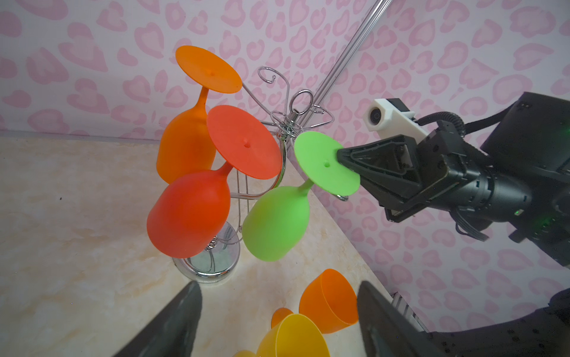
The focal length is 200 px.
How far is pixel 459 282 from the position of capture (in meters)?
0.623

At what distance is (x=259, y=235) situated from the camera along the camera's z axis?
10.02 inches

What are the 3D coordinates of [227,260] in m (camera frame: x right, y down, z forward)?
(-0.108, 0.165, 0.430)

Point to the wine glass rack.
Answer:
[210, 274]

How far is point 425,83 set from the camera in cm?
65.3

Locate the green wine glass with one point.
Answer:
[274, 225]

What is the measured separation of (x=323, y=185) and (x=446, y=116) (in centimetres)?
17.5

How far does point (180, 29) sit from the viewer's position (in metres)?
0.448

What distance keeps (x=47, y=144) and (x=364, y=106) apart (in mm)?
913

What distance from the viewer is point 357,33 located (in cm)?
74.7

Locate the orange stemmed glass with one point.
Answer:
(185, 145)

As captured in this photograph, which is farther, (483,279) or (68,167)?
(483,279)

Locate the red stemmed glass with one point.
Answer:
[188,216]

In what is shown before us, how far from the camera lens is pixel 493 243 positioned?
0.571 m

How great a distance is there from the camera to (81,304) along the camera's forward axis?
286 mm

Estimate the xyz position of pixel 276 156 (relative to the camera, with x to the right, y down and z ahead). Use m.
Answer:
(-0.001, -0.020, 0.189)

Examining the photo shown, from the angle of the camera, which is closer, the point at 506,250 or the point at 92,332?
the point at 92,332

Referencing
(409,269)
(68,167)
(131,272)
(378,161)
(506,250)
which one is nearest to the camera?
(378,161)

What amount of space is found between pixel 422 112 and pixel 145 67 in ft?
2.675

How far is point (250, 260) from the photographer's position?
1.580 feet

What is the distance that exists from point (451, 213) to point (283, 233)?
7.17 inches
